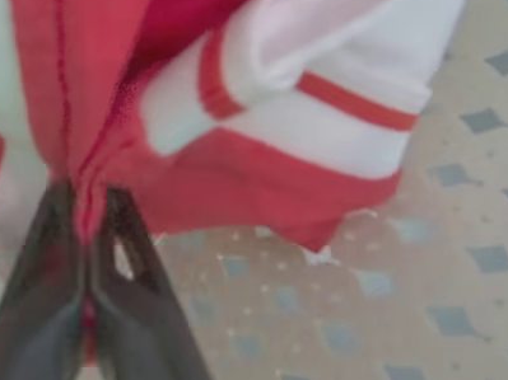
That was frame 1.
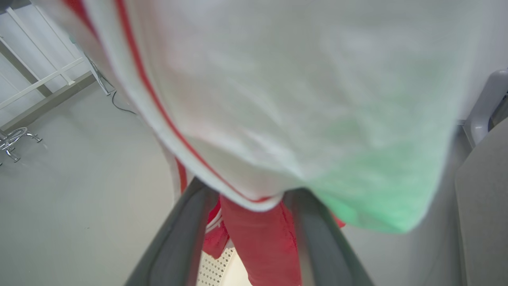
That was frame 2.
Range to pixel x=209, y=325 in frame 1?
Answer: Looks like 13.4 cm.
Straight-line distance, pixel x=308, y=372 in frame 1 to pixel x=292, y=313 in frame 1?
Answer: ~1.3 cm
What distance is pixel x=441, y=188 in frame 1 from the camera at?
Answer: I'd estimate 12.2 cm.
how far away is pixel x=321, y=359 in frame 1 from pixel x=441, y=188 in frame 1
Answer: approx 3.7 cm
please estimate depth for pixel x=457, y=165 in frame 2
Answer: It's 33.4 cm away.
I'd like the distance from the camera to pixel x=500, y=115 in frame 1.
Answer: It's 12.0 cm away.
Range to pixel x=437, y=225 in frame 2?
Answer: Somewhere near 34.6 cm.
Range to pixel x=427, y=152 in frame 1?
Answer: Looks like 12.7 cm.
